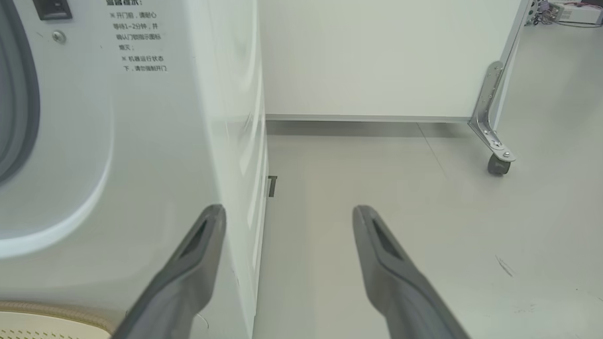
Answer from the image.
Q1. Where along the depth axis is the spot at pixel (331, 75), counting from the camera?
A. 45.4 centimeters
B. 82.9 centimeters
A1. B. 82.9 centimeters

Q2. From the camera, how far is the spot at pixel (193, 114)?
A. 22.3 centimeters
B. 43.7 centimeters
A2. A. 22.3 centimeters

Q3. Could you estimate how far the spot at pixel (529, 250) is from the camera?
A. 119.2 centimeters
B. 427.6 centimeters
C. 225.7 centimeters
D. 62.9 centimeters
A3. D. 62.9 centimeters

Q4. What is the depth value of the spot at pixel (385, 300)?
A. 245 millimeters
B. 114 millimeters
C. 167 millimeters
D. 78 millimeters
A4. D. 78 millimeters

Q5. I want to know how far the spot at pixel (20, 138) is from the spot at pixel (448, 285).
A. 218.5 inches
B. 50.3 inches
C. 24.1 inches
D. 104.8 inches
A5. C. 24.1 inches

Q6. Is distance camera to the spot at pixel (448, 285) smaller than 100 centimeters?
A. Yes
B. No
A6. A. Yes

